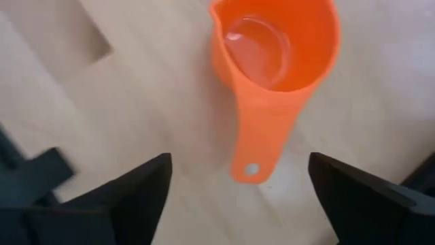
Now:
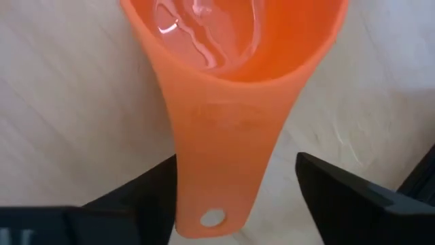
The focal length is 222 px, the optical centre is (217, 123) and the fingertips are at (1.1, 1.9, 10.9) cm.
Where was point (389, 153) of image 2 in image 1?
[385, 162]
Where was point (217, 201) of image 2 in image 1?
[256, 159]
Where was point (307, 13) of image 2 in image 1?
[313, 55]
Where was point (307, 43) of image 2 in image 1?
[312, 72]
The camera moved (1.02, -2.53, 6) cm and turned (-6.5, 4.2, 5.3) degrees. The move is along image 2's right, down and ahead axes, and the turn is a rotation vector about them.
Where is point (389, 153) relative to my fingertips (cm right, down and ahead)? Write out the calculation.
In image 1: (385, 162)
Lens distortion: small
Corrected for the turn = (385, 162) rotated by (6.5, -4.2, -5.3) degrees = (361, 121)
Shift in y = 121 − 153 = -32 px
Pixels from centre = 121 − 123 = -2 px
Depth = (focal length × move down − pixels from centre × move ahead) ÷ shift = (222 × (-2.53) − (-2) × 6) ÷ (-32) = (-561.66 − (-12)) ÷ (-32) = -549.66 ÷ (-32) = 17.2 cm
Right of the camera = (x − centre x) × depth ÷ focal length = (389 − 217) × 17.2 ÷ 222 = 13.3 cm
Down from the camera = (y − centre y) × depth ÷ focal length = (153 − 123) × 17.2 ÷ 222 = 2.3 cm
From the fingertips = (right, down, depth) − fingertips = (13.3, 2.3, 17.2) − (1.1, 1.9, 10.9) = (12.2, 0.4, 6.3) cm
Between the fingers? no
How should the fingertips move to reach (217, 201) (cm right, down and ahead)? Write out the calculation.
In image 1: (256, 159)
Lens distortion: small
Corrected for the turn = (256, 159) rotated by (6.5, -4.2, -5.3) degrees = (241, 130)
Shift in y = 130 − 201 = -71 px
Pixels from centre = 130 − 123 = 7 px
Depth = (focal length × move down − pixels from centre × move ahead) ÷ shift = (222 × (-2.53) − 7 × 6) ÷ (-71) = (-561.66 − 42) ÷ (-71) = -603.66 ÷ (-71) = 8.5 cm
Right of the camera = (x − centre x) × depth ÷ focal length = (217 − 217) × 8.5 ÷ 222 = 0.0 cm
Down from the camera = (y − centre y) × depth ÷ focal length = (201 − 123) × 8.5 ÷ 222 = 3.0 cm
From the fingertips = (right, down, depth) − fingertips = (0.0, 3.0, 8.5) − (1.1, 1.9, 10.9) = (-1.1, 1.1, -2.4) cm
Between the fingers? maybe
